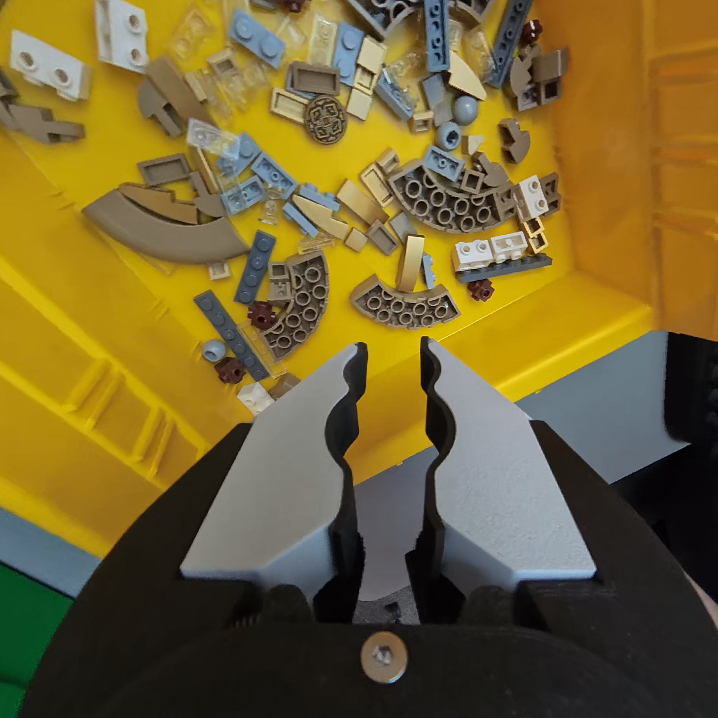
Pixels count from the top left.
Who is nearer to the camera, the surface at 271,377 or the surface at 239,192?
The surface at 239,192
Is the surface at 128,362 in front of the tan curved plate @ 405,309, as seen from the camera?
Yes
depth from camera for the yellow bin @ 589,306
Don't use digits.
One hundred eighty millimetres
What's the length of the vector from the surface at 662,533 to the tan curved plate @ 405,309? Don't use digits.
Four hundred fifty-seven millimetres
Is the surface at 662,533 set back farther from the camera than the surface at 421,5?
Yes
